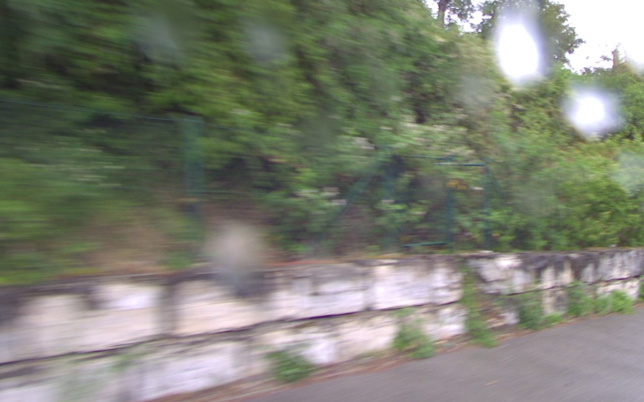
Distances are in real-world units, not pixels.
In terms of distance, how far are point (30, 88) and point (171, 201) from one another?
5.03ft

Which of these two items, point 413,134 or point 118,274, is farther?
point 413,134

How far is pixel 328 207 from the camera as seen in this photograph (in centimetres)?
570

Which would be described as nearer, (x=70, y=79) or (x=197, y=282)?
(x=197, y=282)

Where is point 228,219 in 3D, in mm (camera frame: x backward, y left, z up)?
(-5906, 1029, -199)

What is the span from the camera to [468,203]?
26.1ft

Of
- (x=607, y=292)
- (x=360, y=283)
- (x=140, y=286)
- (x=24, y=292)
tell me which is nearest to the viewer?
(x=24, y=292)

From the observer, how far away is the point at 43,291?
3537 mm

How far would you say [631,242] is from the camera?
930 cm

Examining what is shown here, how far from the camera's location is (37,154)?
5.08 m

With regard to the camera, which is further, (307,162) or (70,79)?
(307,162)

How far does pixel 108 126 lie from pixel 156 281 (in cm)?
228

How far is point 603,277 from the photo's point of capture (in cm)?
784

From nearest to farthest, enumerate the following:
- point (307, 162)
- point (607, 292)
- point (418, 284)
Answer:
point (418, 284) < point (307, 162) < point (607, 292)

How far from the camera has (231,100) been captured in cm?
542

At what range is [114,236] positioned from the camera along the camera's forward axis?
15.2 ft

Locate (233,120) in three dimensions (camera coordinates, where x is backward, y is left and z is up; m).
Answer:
(-5.74, 0.94, 0.84)

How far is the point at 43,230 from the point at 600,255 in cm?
748

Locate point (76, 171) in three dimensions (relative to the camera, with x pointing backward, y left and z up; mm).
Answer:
(-4830, 2148, 241)

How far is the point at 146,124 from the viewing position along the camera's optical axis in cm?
570

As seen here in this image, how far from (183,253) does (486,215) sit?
4236 millimetres

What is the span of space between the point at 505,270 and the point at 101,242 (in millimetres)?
4621

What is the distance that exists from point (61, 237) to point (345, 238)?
3.02m
